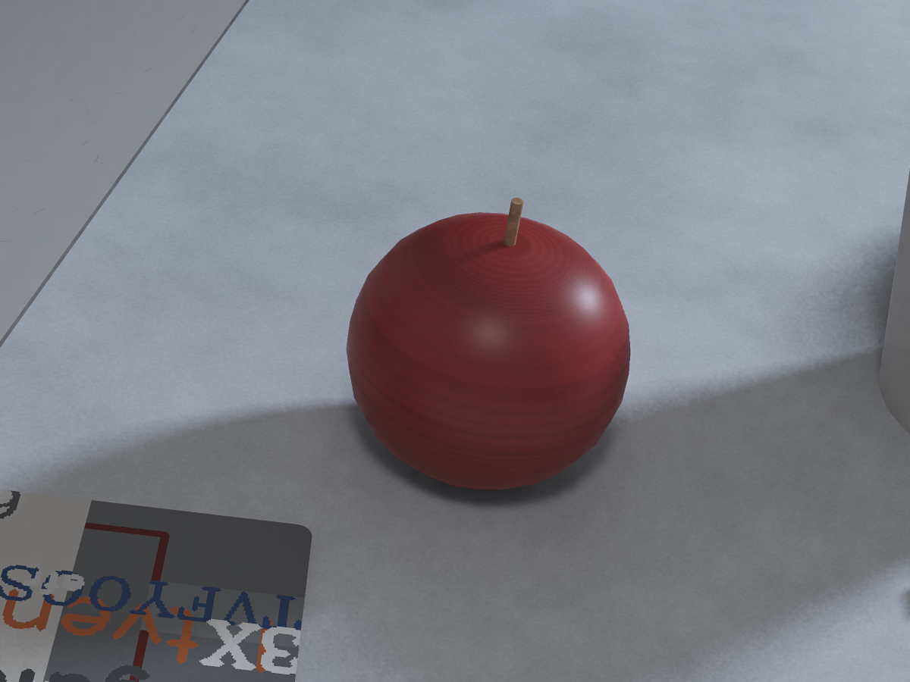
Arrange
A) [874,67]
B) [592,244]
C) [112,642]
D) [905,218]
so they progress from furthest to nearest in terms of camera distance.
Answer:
[874,67] → [592,244] → [905,218] → [112,642]

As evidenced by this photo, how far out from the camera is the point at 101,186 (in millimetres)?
1619

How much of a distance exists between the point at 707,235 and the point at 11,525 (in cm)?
21.3

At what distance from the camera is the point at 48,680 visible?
332 mm

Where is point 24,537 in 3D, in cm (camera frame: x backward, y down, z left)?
(-36.0, 3.9, 8.5)

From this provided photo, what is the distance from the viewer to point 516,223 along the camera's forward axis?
36.7 centimetres

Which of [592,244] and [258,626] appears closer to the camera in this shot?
[258,626]

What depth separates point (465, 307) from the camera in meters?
0.359

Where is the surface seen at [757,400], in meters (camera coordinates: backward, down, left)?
(-0.434, 0.014, -0.072)

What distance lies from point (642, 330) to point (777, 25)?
0.195m

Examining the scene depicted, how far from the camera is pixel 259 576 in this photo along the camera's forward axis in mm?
361

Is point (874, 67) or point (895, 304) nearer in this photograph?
point (895, 304)

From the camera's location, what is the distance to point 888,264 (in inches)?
19.38

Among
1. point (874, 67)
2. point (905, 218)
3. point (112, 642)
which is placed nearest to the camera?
point (112, 642)

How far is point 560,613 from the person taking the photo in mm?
366

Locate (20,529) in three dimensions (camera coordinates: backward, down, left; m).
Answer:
(-0.362, 0.038, 0.087)

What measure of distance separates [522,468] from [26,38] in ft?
5.076

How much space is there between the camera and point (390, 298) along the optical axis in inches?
14.47

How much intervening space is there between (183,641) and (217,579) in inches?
0.71

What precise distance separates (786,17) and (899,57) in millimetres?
40

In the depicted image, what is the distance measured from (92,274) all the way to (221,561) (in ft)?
0.338

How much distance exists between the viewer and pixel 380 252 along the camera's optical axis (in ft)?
1.513
